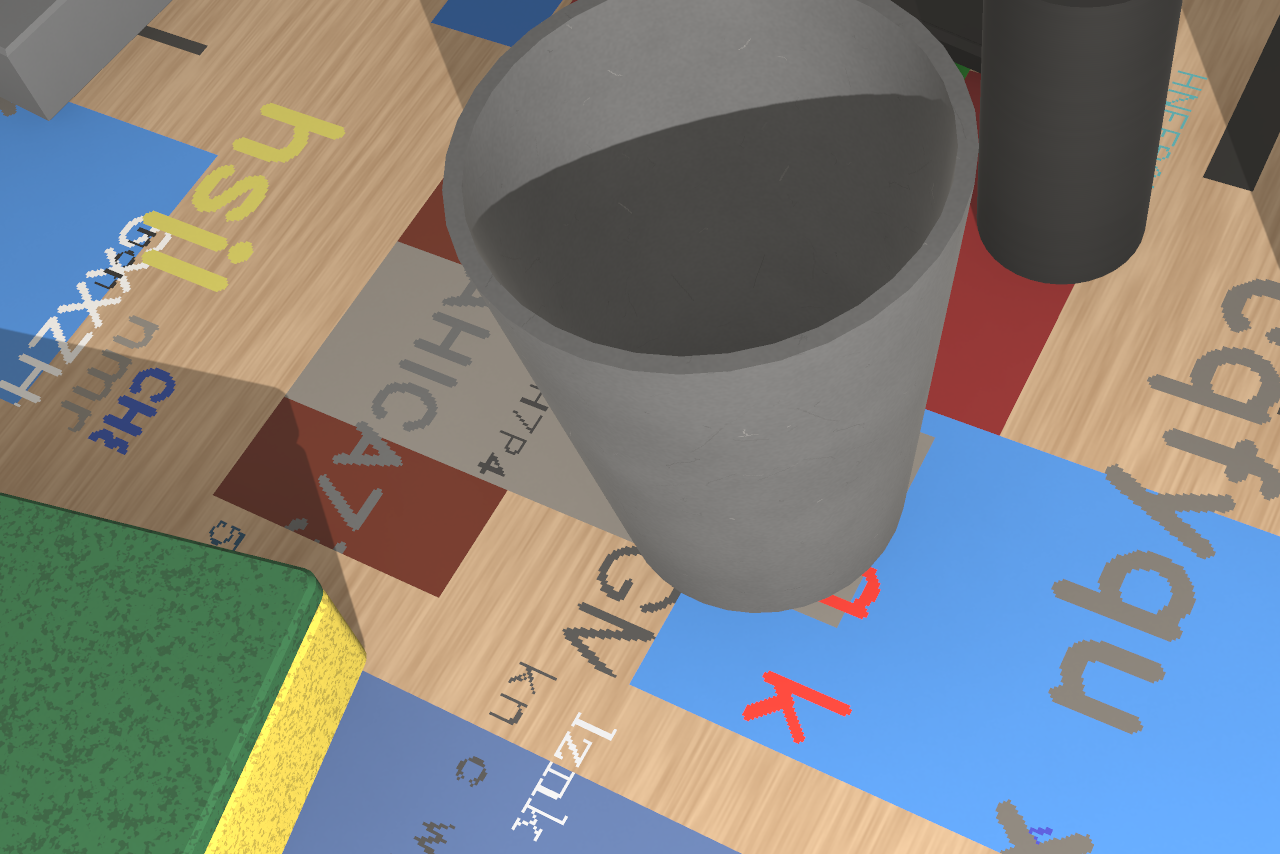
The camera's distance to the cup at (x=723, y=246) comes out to 318 millimetres.
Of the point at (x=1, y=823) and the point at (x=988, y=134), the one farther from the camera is the point at (x=988, y=134).
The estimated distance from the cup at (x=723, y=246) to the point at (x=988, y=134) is 58 millimetres.
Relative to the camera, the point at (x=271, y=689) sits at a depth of 291 millimetres.
